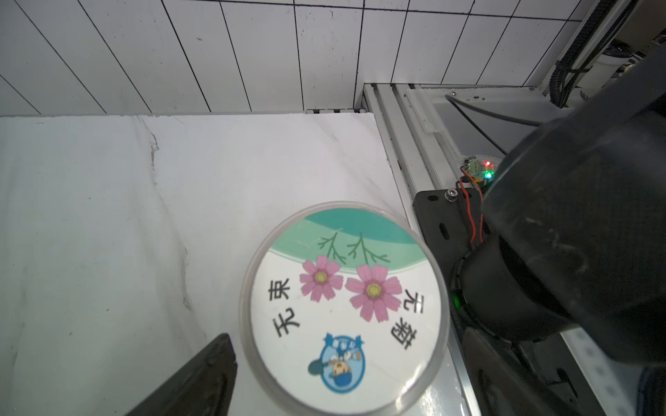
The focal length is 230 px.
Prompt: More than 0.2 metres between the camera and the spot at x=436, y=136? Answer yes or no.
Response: Yes.

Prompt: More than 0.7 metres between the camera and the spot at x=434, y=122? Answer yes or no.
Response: No.

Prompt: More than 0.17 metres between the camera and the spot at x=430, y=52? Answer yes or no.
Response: Yes.

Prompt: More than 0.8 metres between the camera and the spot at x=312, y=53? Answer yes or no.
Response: No.

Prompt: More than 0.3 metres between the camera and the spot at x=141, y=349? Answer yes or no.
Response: No.

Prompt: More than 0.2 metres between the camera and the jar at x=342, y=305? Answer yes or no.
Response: No.

